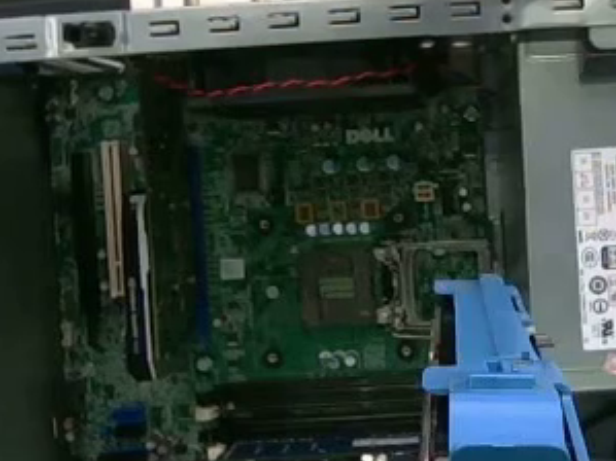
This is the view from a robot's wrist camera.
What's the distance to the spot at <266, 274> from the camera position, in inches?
18.5 inches.

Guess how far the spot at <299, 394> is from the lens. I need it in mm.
466 millimeters.

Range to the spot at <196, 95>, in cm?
32.3 centimeters.

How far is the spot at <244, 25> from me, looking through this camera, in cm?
30.1 centimeters.

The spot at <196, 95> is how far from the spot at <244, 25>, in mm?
37 millimeters.

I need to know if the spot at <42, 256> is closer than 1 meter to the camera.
Yes.

